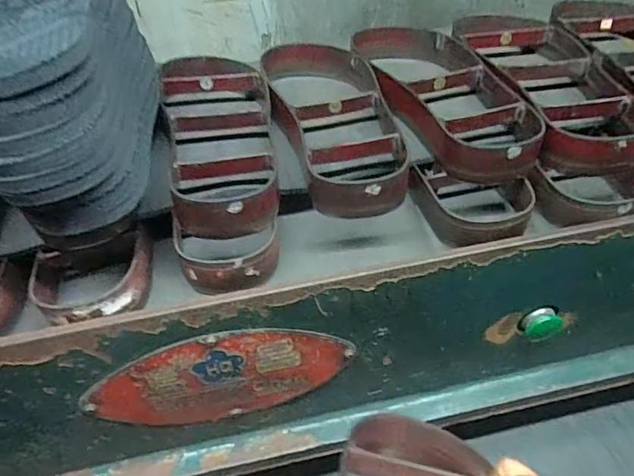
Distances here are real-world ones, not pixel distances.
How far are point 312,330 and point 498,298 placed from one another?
181 mm

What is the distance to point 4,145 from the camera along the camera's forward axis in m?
0.28

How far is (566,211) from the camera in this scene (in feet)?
1.46

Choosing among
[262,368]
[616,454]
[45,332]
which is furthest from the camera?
[616,454]

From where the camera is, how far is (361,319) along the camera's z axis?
421mm

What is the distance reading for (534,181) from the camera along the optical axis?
46.0cm

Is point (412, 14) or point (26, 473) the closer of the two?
point (26, 473)

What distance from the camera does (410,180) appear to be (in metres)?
0.49

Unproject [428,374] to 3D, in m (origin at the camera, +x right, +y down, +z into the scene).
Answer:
(0.117, 0.144, 0.514)

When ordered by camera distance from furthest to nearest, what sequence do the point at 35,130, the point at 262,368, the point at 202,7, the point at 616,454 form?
the point at 202,7, the point at 616,454, the point at 262,368, the point at 35,130

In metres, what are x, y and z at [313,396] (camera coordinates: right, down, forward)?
(-0.003, 0.162, 0.498)

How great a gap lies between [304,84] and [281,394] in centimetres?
35.1

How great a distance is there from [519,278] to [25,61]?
0.41m

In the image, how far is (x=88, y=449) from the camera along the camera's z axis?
1.540ft

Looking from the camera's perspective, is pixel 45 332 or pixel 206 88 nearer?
pixel 45 332

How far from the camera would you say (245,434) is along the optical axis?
19.94 inches

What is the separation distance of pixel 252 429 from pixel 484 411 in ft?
0.83

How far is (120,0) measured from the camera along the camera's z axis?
39.6 cm

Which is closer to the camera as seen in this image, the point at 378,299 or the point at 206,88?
the point at 378,299

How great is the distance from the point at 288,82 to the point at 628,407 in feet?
1.89

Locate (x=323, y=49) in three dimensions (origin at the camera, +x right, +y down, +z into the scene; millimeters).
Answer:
(8, -222, 575)

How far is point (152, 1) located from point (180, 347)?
48.33 inches

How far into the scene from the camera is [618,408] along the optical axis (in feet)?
1.98
